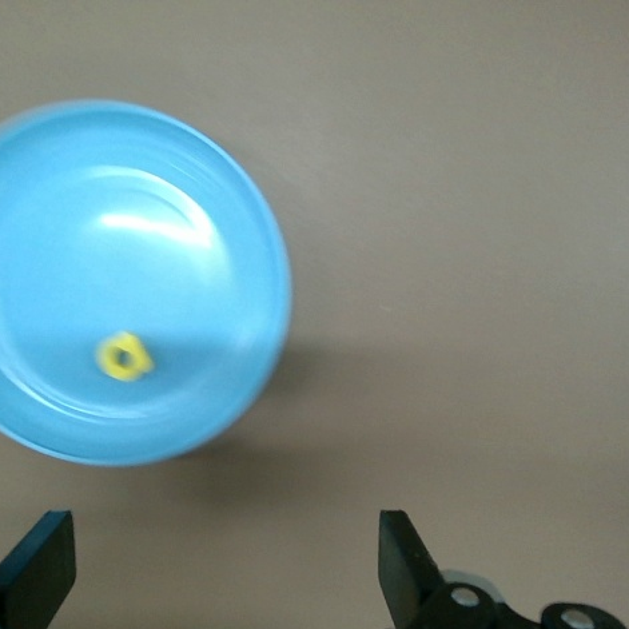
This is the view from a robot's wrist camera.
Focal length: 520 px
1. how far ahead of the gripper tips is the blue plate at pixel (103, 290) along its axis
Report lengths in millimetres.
143 mm from the fingertips.
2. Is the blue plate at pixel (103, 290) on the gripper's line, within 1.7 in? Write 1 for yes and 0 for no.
0
